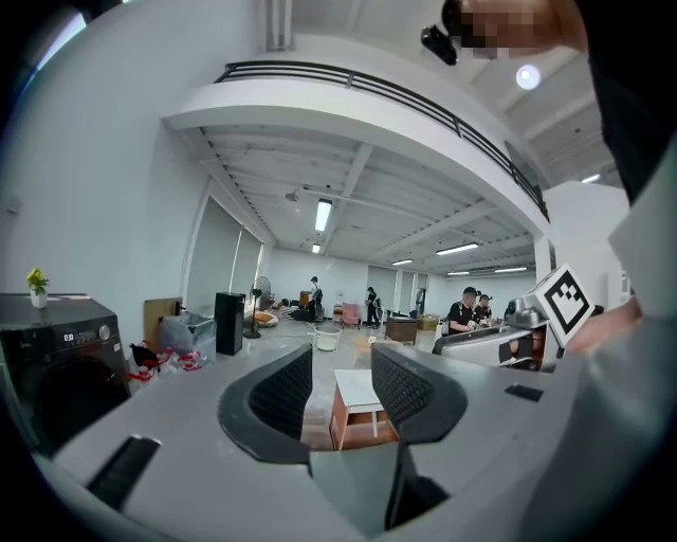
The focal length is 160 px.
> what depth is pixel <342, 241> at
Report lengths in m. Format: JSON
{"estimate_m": 4.945}
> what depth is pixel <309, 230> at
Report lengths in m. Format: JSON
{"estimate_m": 4.397}
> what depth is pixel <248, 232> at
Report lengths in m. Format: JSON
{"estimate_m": 3.970}
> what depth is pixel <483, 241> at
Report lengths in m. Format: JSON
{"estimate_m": 3.042}
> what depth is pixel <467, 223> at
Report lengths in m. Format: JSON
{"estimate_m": 2.640}
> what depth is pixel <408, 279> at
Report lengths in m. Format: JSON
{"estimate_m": 5.606}
